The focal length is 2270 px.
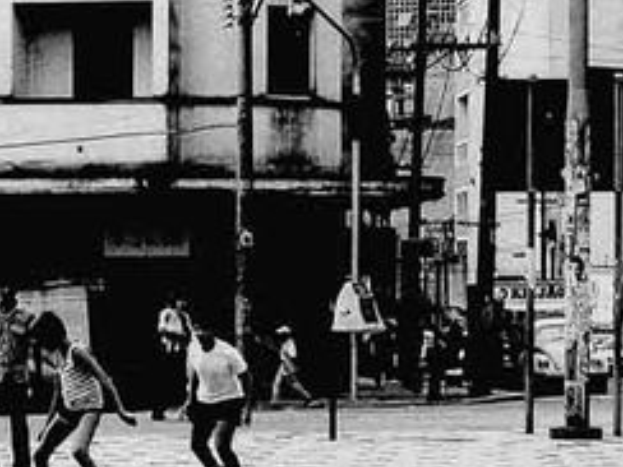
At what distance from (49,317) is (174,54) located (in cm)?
2430

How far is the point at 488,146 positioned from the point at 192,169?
37.2ft

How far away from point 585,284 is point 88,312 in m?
12.2

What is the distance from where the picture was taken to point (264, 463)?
2319cm

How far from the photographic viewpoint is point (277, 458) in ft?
78.9

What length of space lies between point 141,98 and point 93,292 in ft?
17.6

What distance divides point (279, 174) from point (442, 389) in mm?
5228

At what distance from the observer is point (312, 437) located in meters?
28.0

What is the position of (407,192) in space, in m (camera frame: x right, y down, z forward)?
(1.85, -0.79, 43.75)

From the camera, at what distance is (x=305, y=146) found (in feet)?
134

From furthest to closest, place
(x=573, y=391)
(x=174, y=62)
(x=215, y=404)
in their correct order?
(x=174, y=62), (x=573, y=391), (x=215, y=404)

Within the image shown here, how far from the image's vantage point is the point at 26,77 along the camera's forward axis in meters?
41.4

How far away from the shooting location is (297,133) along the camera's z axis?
40860 mm

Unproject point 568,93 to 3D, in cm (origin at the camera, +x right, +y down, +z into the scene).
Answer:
(306, -168, 2703)

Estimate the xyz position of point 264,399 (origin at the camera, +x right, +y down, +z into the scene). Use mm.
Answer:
(-809, 2852, 39082)

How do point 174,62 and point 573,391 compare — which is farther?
point 174,62

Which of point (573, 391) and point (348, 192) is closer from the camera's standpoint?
point (573, 391)

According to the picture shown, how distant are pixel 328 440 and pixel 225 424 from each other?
9226 mm

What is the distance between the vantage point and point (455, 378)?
45.4 meters

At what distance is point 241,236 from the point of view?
35.7 m

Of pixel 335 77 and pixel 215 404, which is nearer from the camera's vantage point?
pixel 215 404

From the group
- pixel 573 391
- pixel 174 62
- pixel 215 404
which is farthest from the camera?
pixel 174 62

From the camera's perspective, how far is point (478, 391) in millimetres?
41352
